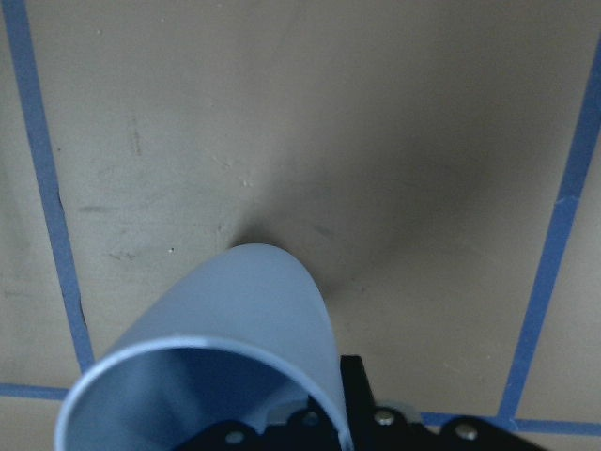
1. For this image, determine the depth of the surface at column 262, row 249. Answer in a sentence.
The distance between the camera and the surface at column 262, row 249 comes out to 7.7 inches.
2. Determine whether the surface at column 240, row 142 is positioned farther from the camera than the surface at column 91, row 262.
No
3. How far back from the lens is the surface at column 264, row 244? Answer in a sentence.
The surface at column 264, row 244 appears at a camera distance of 8.2 inches.
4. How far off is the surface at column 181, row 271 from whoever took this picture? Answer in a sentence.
The distance between the camera and the surface at column 181, row 271 comes out to 8.6 inches.
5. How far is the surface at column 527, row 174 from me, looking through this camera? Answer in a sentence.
The z-distance from the camera to the surface at column 527, row 174 is 7.5 inches.
